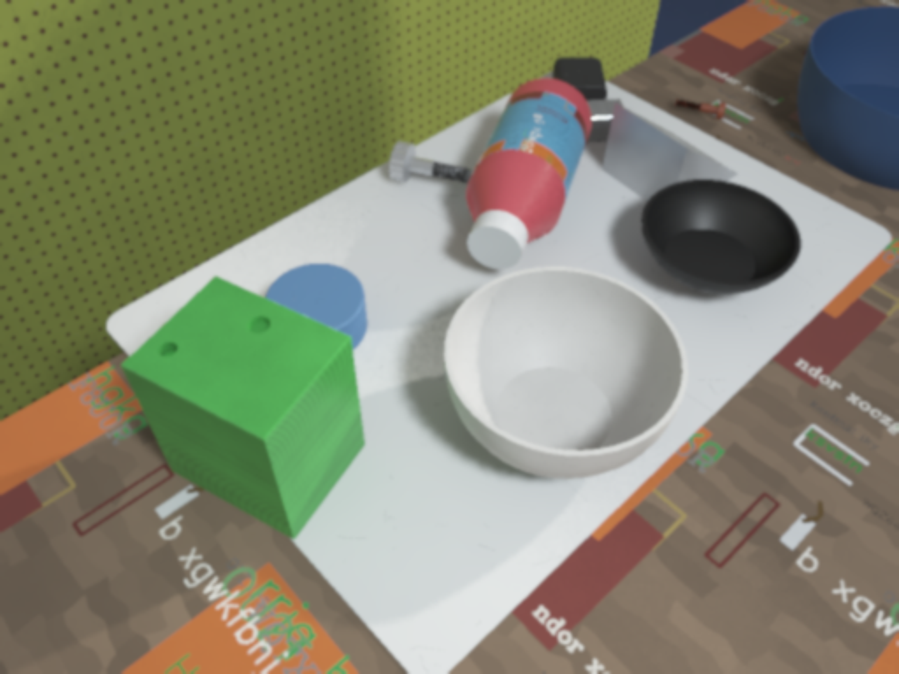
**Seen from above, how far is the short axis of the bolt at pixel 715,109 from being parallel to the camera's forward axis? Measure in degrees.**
19

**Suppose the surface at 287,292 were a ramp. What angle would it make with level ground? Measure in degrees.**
0

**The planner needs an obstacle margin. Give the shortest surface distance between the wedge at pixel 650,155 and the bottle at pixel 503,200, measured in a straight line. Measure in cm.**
1.2

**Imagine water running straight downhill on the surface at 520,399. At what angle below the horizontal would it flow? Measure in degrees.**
0

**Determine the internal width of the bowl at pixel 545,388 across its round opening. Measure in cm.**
10.2

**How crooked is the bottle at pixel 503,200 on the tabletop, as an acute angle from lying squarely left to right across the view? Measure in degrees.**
72

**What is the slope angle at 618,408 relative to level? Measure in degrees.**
37

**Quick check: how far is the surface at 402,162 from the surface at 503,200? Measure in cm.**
9.0

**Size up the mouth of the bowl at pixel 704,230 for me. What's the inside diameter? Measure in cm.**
8.0

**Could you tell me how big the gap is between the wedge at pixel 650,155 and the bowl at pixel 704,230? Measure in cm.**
0.4

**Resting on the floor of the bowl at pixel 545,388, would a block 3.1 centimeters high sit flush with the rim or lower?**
Yes.

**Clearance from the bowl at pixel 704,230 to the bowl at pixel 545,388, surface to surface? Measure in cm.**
4.7

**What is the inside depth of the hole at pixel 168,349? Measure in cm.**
0.6

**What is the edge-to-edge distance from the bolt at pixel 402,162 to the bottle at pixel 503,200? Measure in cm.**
1.0

